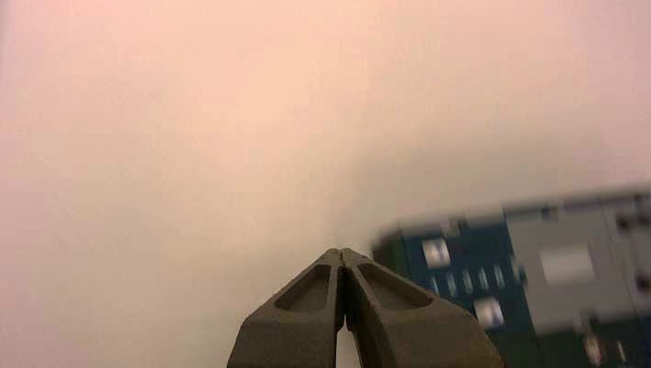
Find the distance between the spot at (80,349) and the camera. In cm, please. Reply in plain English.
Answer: The spot at (80,349) appears at a camera distance of 36.1 cm.
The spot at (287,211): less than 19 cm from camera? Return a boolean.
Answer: False
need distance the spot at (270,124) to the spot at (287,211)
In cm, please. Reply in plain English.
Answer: The distance of the spot at (270,124) from the spot at (287,211) is about 10.2 cm.
